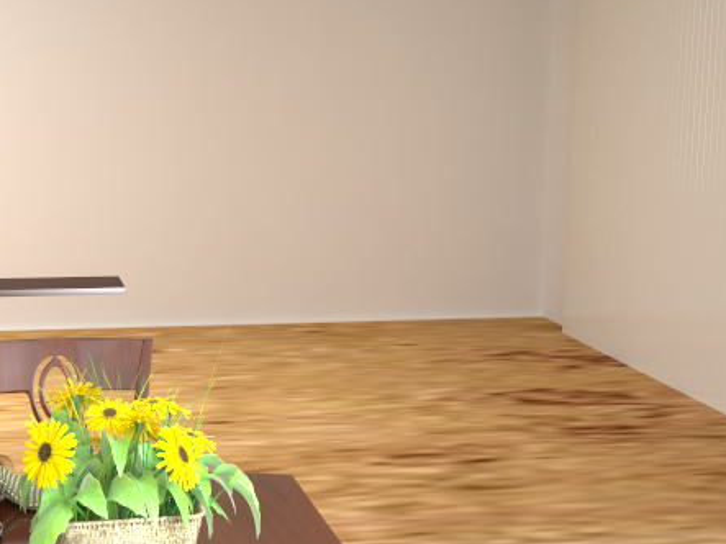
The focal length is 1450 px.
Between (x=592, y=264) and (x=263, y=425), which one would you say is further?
(x=592, y=264)

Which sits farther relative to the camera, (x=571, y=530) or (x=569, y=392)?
(x=569, y=392)

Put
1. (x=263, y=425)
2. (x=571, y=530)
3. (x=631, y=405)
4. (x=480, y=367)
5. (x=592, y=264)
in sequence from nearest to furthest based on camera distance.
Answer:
(x=571, y=530), (x=263, y=425), (x=631, y=405), (x=480, y=367), (x=592, y=264)

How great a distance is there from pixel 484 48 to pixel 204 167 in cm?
161

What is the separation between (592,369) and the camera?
6.70 metres

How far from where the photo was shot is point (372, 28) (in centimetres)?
752

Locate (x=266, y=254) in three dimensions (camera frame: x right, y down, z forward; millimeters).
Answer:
(-507, -90, 7560)

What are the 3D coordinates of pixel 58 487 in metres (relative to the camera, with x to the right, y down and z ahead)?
(-0.39, 0.28, 1.84)

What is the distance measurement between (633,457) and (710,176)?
1.37 meters

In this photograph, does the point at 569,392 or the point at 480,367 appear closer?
the point at 569,392

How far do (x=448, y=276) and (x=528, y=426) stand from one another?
2.26 metres

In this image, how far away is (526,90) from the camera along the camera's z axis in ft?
25.6

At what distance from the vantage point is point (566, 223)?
7651 mm

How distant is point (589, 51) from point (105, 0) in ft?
7.84

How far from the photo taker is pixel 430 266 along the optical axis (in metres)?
7.80

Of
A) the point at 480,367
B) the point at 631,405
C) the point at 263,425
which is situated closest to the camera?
the point at 263,425

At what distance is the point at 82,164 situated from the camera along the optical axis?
23.8ft

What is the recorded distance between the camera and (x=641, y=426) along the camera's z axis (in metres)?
5.71

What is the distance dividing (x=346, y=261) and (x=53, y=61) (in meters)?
1.84

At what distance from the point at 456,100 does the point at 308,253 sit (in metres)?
1.12

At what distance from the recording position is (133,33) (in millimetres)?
7206

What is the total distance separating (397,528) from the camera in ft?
14.5

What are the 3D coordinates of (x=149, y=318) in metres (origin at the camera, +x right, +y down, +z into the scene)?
(-1.11, 0.24, 7.45)
